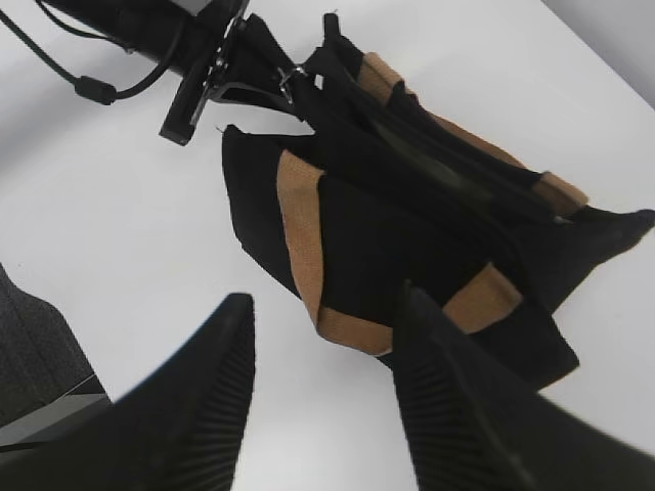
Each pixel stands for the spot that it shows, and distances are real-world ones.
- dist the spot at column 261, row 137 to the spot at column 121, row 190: 24.9 cm
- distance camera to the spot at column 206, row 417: 7.5 cm
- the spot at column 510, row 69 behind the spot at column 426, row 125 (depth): 18.6 cm
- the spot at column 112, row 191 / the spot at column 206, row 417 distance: 44.7 cm
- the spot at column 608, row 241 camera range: 27.6 cm
